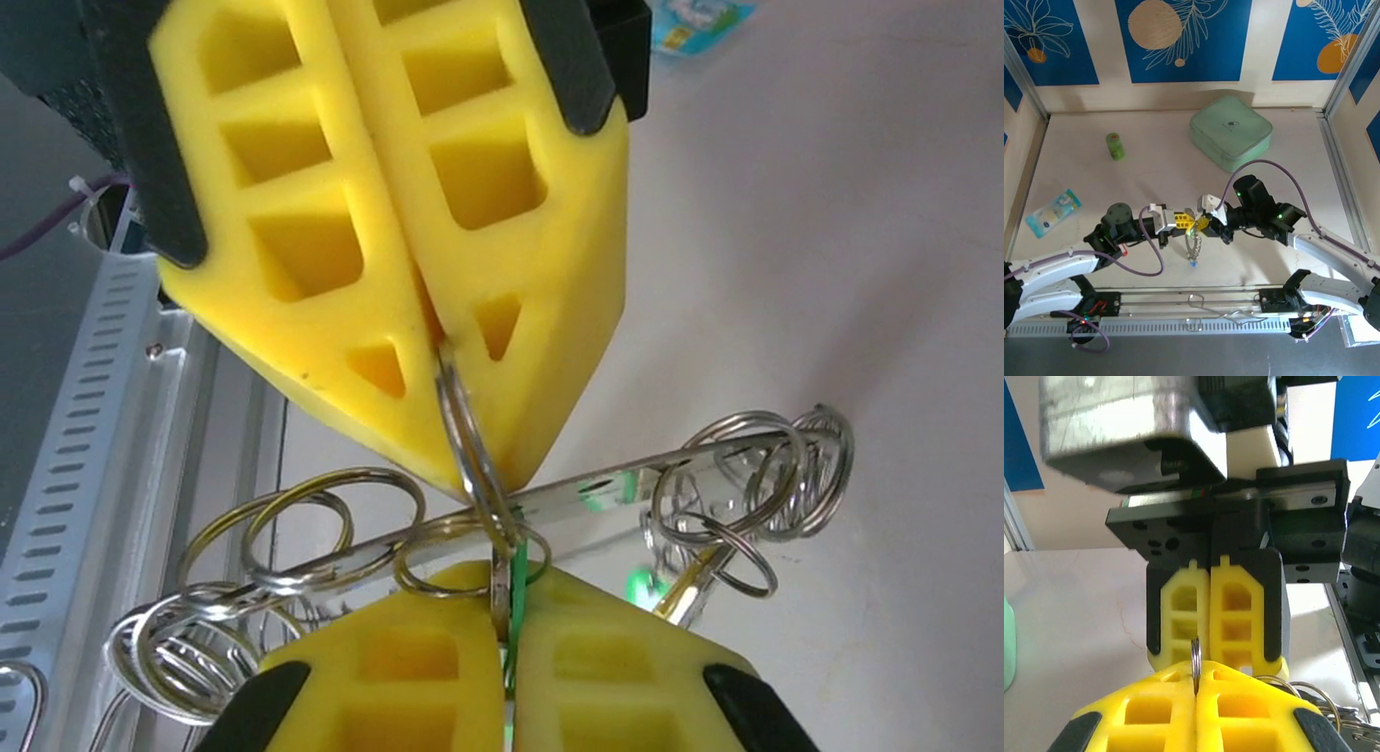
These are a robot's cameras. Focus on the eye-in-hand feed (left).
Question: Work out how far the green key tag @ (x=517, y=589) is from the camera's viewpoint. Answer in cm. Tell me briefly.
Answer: Depth: 7.7 cm.

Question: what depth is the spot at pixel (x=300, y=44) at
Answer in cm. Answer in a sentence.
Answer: It's about 6.5 cm away.

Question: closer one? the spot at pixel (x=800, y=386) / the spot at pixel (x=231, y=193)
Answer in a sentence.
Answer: It looks like the spot at pixel (x=231, y=193) is nearer.

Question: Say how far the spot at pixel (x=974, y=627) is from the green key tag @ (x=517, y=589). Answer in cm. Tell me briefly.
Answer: Around 25.9 cm, point to point.

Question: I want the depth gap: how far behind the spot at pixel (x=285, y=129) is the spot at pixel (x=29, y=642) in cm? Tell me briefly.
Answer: 20.3 cm farther.

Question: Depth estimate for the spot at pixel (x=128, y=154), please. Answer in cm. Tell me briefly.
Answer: Estimated at 6.6 cm.

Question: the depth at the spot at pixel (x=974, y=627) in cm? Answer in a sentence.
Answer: I'd estimate 24.2 cm.

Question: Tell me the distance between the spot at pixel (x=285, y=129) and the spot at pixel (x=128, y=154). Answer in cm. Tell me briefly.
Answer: Looks like 1.7 cm.

